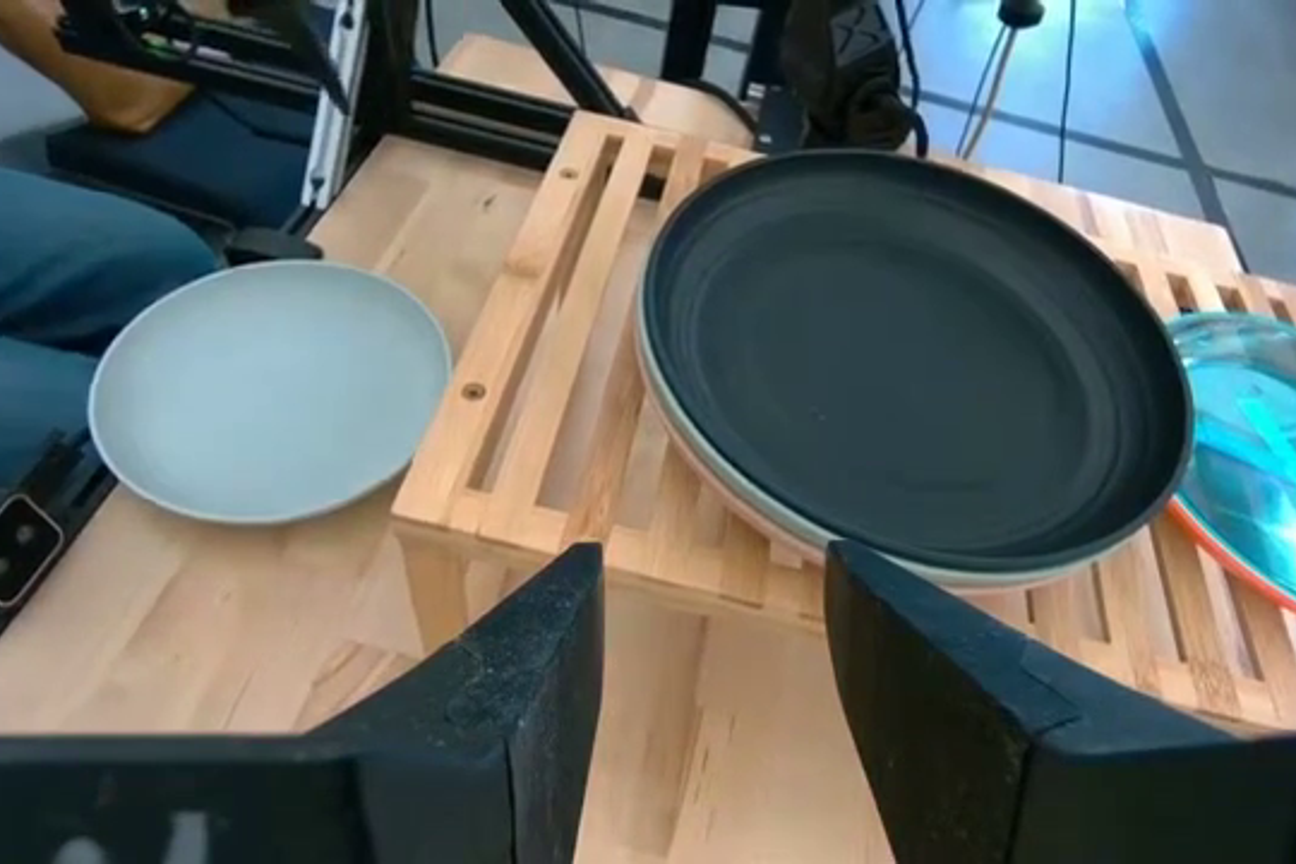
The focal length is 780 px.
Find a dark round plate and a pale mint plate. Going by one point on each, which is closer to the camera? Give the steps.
Dark round plate: at (913, 356), depth: about 29.1 cm
Pale mint plate: at (267, 385), depth: about 47.2 cm
Depths: 29.1 < 47.2
Closer: dark round plate
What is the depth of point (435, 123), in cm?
64.0
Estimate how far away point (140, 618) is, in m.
0.381
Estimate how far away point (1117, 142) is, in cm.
251.6
